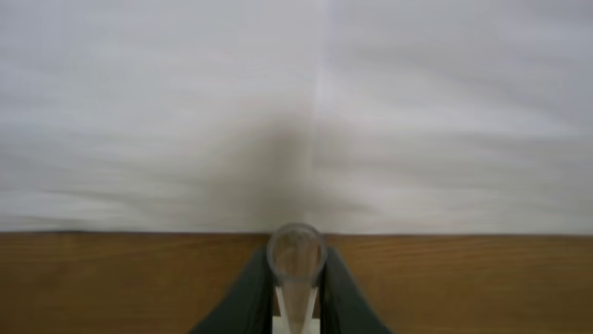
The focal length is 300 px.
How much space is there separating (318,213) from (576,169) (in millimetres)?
336

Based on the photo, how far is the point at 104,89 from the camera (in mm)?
291

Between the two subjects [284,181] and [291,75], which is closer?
[291,75]

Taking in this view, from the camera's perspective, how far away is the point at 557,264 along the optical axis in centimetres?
46.0

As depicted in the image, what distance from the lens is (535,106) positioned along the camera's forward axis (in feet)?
1.002

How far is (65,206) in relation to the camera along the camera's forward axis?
1.454ft

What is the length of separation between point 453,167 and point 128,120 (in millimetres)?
382

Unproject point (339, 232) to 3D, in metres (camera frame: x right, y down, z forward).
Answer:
(0.069, 0.100, 0.490)

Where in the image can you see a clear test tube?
[296,252]

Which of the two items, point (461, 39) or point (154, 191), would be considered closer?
point (461, 39)

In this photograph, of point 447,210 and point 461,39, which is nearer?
point 461,39

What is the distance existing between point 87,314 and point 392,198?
17.32 inches

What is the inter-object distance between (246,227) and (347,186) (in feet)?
0.598

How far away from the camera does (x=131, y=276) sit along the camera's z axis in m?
0.434

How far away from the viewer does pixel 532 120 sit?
319mm

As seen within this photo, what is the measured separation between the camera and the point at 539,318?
1.338 ft

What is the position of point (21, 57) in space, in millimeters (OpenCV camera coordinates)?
(-244, -100, 266)

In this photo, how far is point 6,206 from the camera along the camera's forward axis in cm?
44.6
